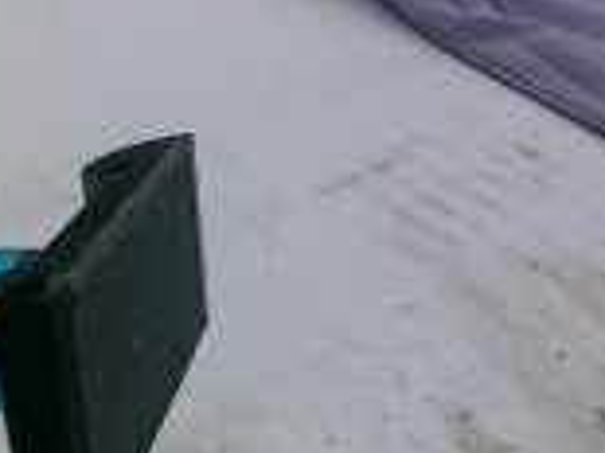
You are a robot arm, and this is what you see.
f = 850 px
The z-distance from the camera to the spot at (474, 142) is 26.0 centimeters.
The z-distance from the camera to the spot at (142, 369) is 8.9 centimeters.
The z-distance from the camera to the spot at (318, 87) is 28.1 centimeters.
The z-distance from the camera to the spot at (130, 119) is 25.6 centimeters.
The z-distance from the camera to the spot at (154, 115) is 26.0 centimeters.
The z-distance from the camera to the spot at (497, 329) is 19.6 centimeters.
